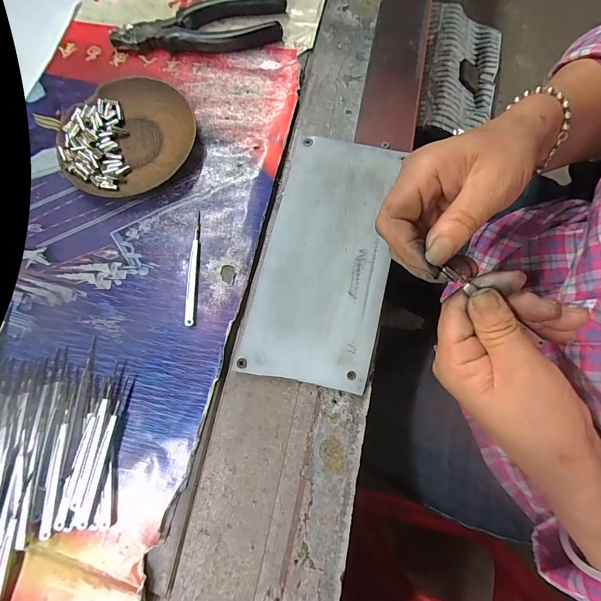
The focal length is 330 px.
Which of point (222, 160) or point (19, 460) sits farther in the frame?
point (222, 160)

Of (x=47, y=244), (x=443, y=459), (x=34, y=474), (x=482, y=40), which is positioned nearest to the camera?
(x=34, y=474)

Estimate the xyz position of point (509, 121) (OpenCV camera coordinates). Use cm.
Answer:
(12.9, -11.0, 20.5)

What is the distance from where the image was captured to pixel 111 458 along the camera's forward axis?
227mm

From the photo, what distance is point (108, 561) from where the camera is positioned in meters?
0.213

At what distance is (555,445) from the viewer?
6.89 inches

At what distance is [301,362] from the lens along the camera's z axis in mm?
235

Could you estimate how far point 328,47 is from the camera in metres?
0.315

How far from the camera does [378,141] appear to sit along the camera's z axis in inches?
11.35

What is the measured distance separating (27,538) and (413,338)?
406 millimetres

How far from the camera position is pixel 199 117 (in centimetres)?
29.9

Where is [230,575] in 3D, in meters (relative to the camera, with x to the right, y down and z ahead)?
(-0.044, 0.174, 0.211)

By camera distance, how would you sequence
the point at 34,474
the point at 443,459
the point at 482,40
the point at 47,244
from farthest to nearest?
the point at 482,40 > the point at 443,459 > the point at 47,244 > the point at 34,474

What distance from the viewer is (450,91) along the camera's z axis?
949 millimetres

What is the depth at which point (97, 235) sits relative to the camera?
0.901ft

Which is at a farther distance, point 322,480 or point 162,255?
point 162,255

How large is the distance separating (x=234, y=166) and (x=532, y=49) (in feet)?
4.418

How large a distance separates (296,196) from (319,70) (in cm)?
13.7

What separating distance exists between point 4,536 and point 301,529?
18.8 cm

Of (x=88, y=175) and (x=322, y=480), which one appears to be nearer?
(x=322, y=480)

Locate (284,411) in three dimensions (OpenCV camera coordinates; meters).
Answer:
(-0.011, 0.079, 0.235)

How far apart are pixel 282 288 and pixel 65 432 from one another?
0.179 m

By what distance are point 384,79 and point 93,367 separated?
0.347 meters
